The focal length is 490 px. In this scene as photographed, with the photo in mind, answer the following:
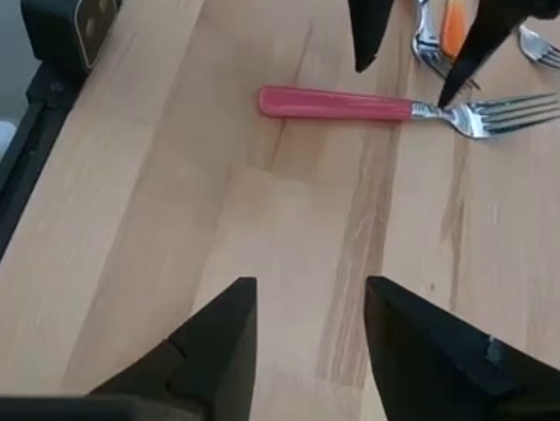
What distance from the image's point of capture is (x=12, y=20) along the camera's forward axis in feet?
3.738

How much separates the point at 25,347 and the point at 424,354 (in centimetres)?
19.8

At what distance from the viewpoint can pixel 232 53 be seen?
0.295 meters

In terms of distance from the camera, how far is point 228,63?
292 mm

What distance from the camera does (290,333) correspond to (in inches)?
9.75

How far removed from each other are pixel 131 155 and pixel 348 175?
0.401 feet

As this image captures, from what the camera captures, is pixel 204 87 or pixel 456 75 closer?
pixel 456 75

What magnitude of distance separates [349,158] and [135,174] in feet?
0.403

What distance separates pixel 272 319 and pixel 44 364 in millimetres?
107

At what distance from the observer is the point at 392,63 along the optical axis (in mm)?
325

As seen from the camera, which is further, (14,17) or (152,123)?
(14,17)

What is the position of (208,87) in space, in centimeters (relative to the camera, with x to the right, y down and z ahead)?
(-4.1, -7.1, 28.3)

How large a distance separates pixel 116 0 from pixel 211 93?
0.080 meters

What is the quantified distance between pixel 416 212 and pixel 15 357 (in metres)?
0.222

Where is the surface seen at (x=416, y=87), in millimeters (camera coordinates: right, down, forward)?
(89, -80, 323)

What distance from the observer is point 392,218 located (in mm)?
286

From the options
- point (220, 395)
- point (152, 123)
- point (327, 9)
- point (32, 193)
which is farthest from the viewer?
point (327, 9)

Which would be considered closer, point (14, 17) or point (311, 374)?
point (311, 374)

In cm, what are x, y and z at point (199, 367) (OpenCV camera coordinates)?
(-1.1, 2.1, 6.5)

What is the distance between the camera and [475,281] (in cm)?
28.6

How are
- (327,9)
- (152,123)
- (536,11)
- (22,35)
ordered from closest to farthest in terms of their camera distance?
(536,11), (152,123), (327,9), (22,35)

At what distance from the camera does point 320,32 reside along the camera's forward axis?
12.52 inches

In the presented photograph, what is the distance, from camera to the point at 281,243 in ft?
0.862
